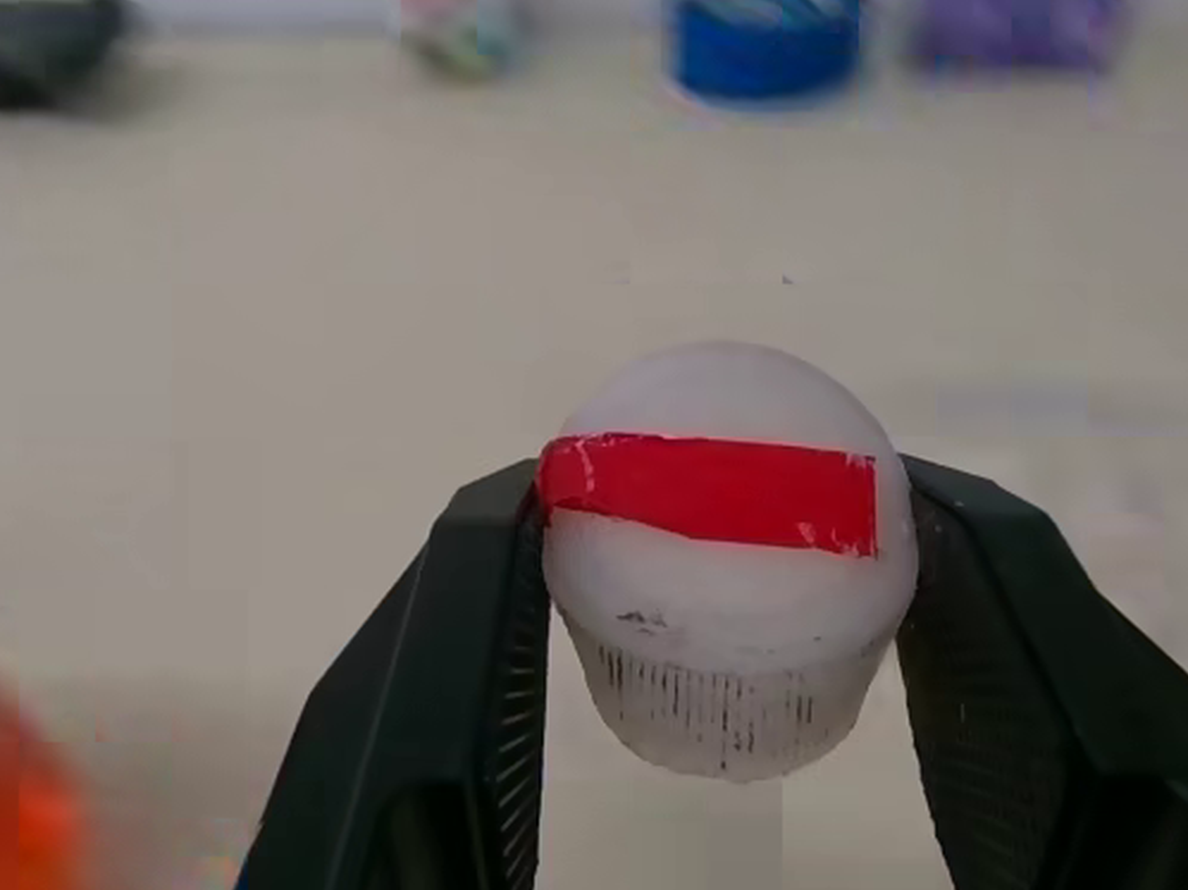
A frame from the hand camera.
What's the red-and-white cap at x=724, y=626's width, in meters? 0.031 m.
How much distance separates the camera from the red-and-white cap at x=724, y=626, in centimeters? 7.4 cm.
